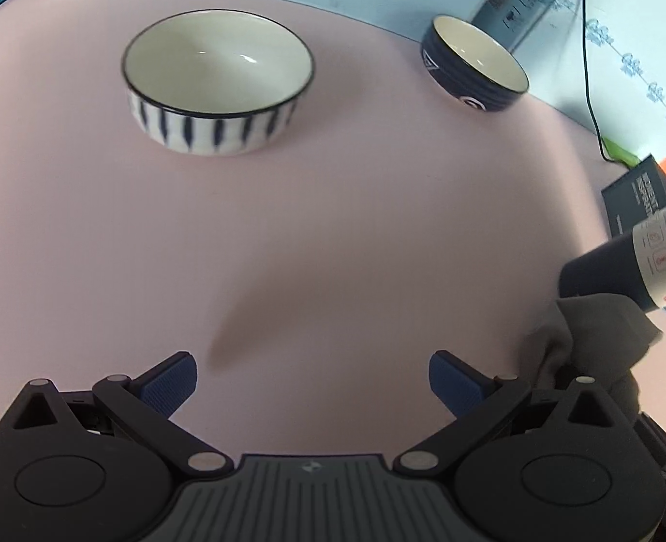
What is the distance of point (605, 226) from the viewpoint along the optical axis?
1.095 feet

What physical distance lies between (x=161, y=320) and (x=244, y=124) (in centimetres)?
11.3

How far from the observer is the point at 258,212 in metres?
0.206

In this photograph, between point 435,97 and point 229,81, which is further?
point 435,97

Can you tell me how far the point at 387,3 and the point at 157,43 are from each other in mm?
248

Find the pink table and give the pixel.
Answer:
(71, 247)

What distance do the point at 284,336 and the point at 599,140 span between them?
1.815 feet

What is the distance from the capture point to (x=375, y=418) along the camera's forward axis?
0.185m

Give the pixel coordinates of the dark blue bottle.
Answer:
(638, 266)

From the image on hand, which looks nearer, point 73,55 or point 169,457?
point 169,457

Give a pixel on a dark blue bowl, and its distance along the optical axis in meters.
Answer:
[476,70], 0.283 meters

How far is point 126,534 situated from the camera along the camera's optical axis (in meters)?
0.038

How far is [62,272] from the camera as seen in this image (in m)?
0.158

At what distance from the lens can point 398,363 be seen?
0.200 m

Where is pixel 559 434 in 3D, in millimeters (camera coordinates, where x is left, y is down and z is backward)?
(-50, 35, -61)

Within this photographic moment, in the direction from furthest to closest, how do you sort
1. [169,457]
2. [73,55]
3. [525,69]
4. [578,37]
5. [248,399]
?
[525,69], [578,37], [73,55], [248,399], [169,457]

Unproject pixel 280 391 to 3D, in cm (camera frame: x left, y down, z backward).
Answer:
(2.6, 6.1, -17.6)

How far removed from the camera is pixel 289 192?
0.218 metres

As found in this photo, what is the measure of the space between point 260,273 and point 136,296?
0.225 ft

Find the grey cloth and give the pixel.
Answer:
[599,339]

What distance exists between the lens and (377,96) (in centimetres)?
27.9
